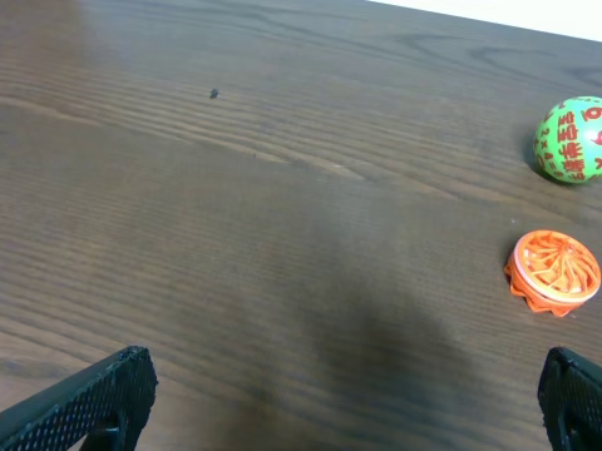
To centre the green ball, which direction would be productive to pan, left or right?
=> right
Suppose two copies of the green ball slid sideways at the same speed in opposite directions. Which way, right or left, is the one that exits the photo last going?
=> left
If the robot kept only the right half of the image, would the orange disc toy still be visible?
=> yes
